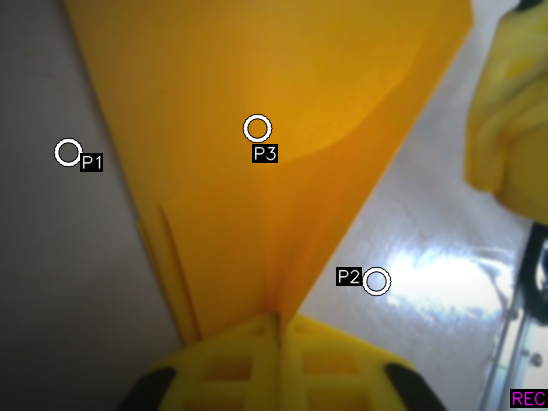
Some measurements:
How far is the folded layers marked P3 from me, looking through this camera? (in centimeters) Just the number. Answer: 9.5
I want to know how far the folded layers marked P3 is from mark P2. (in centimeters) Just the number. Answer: 7.8
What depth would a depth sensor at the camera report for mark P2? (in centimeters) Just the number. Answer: 13.3
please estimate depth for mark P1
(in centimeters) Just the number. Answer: 6.6
